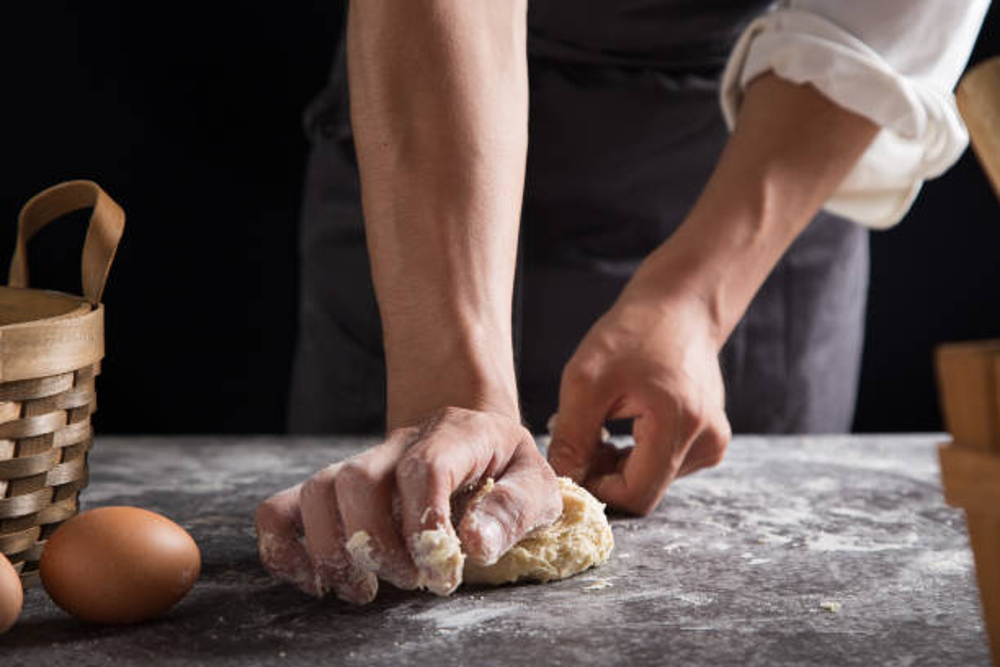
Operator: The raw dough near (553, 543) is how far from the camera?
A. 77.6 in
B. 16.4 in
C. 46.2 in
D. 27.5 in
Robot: D
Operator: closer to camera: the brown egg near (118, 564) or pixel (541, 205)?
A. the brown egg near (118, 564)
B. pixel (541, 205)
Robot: A
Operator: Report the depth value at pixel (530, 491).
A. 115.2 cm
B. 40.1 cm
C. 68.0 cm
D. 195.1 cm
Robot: C
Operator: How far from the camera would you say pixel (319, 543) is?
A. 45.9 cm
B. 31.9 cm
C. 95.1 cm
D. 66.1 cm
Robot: D
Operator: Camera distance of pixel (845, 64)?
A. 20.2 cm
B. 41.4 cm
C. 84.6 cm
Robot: C
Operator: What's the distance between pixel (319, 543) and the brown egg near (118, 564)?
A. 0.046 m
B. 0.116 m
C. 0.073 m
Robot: C
